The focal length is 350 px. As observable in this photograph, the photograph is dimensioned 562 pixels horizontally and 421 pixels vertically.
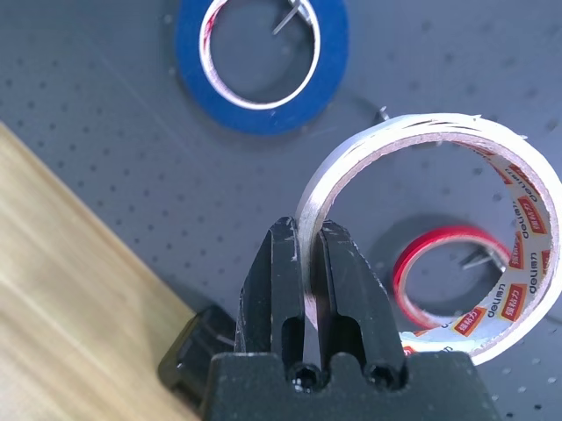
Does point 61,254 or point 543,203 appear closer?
point 543,203

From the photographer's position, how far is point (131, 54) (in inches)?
10.21

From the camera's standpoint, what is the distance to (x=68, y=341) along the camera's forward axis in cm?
24.4

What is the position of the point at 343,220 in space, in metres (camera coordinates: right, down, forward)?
(0.051, 0.009, 0.270)

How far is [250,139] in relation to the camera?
0.262 metres

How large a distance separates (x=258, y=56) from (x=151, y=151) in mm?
118

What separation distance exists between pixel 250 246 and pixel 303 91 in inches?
5.32

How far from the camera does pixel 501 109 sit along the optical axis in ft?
0.714

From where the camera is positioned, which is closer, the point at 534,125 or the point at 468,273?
the point at 534,125

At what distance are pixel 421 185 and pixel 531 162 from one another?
0.464 ft

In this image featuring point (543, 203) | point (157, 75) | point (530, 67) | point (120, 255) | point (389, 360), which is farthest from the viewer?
point (120, 255)

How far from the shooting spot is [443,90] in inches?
8.72

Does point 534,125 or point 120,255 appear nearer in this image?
point 534,125

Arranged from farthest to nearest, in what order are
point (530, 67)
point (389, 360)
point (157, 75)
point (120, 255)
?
point (120, 255) > point (157, 75) > point (530, 67) > point (389, 360)

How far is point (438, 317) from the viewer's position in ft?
0.894

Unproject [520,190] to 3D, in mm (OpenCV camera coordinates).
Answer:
(85, -6, 121)

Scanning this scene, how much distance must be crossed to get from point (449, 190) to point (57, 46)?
31.8cm

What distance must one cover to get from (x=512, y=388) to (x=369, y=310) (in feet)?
1.006

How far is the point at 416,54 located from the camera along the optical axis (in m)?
0.218

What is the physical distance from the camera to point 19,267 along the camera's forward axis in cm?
24.9

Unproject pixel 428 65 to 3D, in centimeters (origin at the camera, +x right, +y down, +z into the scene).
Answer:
(9.5, -9.1, 21.8)

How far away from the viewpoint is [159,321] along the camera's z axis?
308 millimetres

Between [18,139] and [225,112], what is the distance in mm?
209
